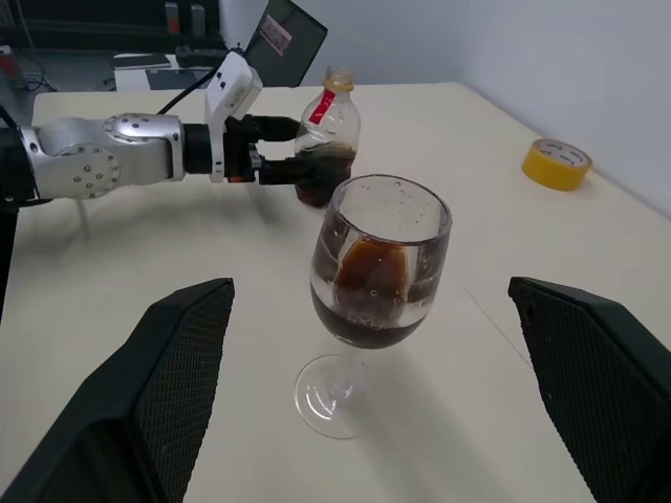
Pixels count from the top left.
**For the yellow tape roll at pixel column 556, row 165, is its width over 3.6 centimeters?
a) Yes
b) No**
a

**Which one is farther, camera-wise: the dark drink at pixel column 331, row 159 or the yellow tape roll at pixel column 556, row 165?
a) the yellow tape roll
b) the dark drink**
a

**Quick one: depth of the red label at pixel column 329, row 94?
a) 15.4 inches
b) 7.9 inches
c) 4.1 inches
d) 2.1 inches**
a

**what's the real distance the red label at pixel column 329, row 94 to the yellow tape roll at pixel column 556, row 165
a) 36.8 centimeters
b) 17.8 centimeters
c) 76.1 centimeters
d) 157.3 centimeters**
a

